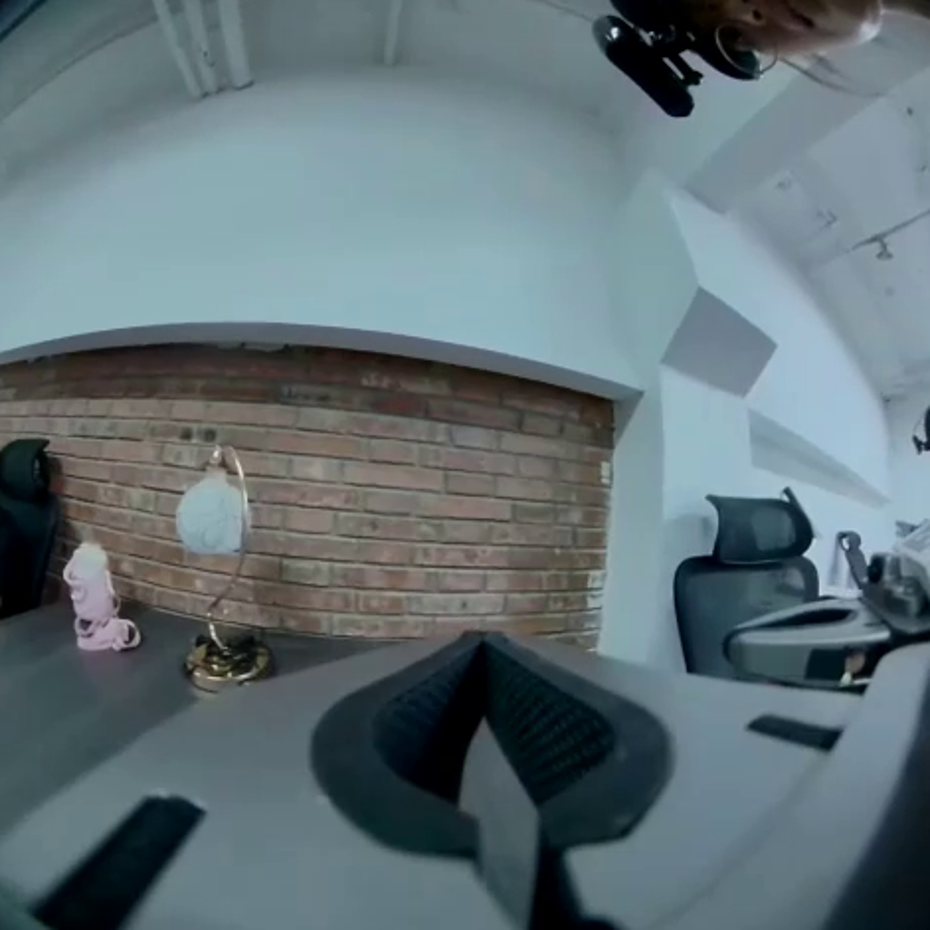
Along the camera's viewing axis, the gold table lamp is 382 millimeters out.
